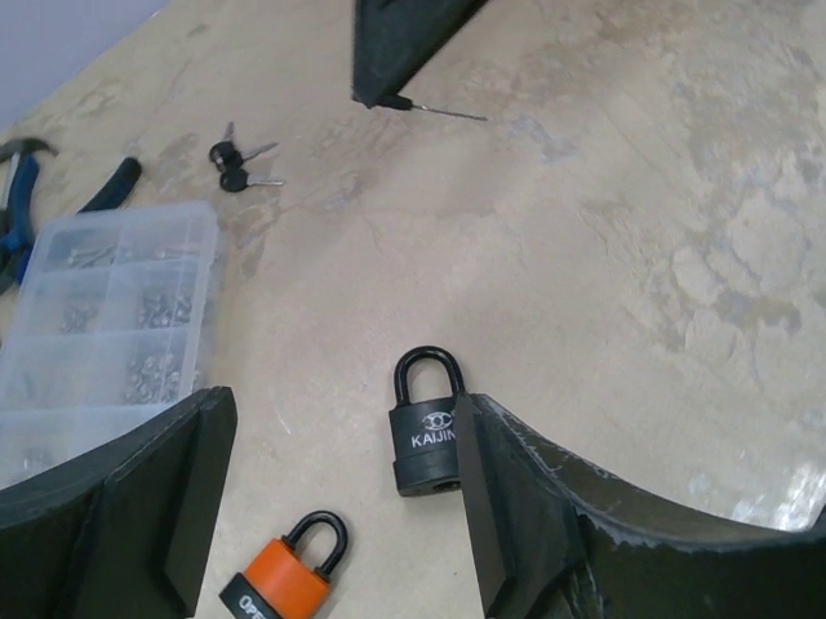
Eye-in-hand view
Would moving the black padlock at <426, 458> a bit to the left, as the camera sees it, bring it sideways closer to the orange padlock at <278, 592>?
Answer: yes
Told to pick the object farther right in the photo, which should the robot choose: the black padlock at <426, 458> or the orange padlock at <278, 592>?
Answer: the black padlock
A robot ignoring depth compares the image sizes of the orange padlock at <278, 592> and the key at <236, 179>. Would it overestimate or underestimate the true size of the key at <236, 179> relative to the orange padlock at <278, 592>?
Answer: underestimate
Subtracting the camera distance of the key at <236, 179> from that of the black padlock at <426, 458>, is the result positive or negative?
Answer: negative
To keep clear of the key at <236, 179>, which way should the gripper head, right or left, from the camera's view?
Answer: right
